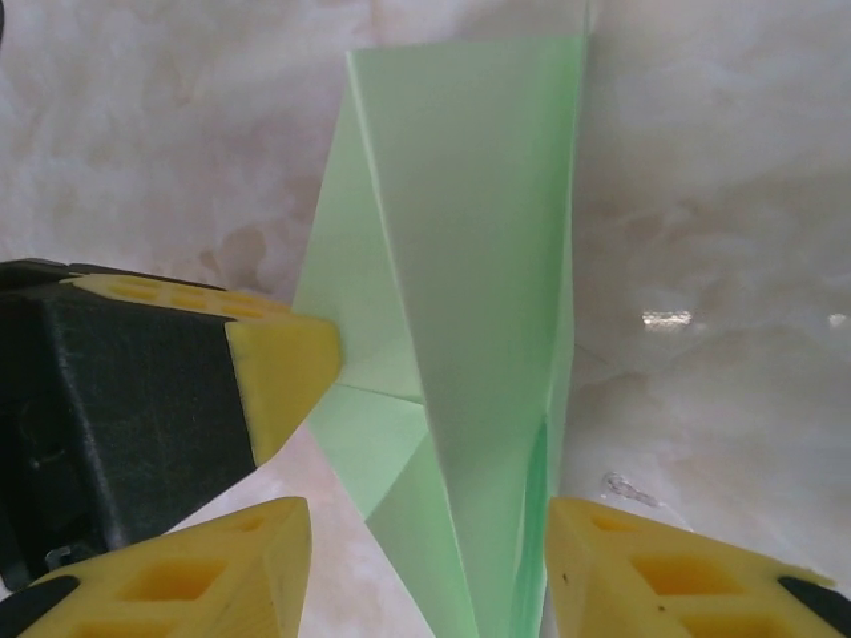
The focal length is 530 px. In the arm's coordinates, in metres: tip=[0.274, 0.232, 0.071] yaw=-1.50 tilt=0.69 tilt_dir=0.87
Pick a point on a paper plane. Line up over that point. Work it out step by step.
Paper plane: at (466, 226)
Spot straight below the gripper: (541, 450)
Error right in the image: about -0.021 m
Error up in the image: about 0.066 m
Image right, in the arm's axes = (cos(yaw), sin(yaw)) = (cos(-1.50), sin(-1.50)) = (0.071, -0.997)
Image up, in the arm's axes = (-sin(yaw), cos(yaw)) = (0.997, 0.071)
Move = error right * image right + error up * image up = -0.021 * (0.071, -0.997) + 0.066 * (0.997, 0.071) = (0.064, 0.026) m
New position = tip + move = (0.274, 0.232) + (0.064, 0.026) = (0.338, 0.258) m
Length of the move = sqrt(0.064^2 + 0.026^2) = 0.069 m
Lined up already (within 0.02 m)? 0.069 >= 0.02, so no
